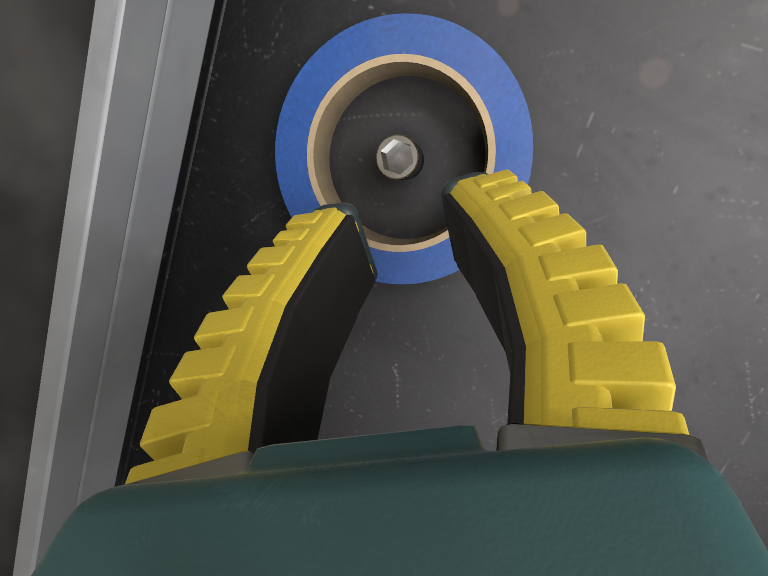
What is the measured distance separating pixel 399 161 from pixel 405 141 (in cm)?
1.6

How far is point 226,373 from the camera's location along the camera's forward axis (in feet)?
0.288

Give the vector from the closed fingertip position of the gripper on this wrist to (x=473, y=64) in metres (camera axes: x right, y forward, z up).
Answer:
(0.029, 0.044, 0.075)

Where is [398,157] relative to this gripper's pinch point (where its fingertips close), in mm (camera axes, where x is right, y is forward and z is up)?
(0, 68, 44)

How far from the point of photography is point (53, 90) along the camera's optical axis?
5.04 inches

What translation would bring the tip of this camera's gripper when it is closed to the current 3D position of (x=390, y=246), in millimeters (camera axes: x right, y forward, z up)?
(-4, 66, 4)

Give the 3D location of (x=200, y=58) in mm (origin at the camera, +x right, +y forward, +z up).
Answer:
(-58, 144, 73)

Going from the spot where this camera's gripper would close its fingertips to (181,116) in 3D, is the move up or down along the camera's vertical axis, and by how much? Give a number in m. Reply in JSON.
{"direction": "up", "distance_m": 0.040}

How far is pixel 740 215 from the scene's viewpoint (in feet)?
0.660

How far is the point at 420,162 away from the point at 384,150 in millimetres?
17

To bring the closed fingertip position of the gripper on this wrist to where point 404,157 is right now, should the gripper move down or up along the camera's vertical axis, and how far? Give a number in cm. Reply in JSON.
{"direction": "up", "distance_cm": 4.4}

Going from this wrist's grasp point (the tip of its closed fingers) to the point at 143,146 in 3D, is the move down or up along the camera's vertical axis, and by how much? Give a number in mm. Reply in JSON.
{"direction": "up", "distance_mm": 27}

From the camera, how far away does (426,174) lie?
8.68 inches

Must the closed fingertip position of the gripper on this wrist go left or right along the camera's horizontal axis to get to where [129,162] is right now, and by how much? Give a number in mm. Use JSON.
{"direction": "left", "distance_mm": 80}

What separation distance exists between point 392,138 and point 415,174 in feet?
0.083

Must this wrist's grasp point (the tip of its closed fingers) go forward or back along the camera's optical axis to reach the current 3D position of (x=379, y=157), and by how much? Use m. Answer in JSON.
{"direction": "forward", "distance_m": 0.056}

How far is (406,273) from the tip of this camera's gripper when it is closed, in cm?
6.8

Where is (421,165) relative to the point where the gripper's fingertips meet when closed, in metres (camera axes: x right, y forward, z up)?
(0.010, 0.072, 0.042)

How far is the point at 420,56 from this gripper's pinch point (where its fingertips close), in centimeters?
9.3

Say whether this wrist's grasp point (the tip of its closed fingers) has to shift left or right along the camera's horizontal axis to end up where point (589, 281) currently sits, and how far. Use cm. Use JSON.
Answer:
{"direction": "right", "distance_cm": 3.1}
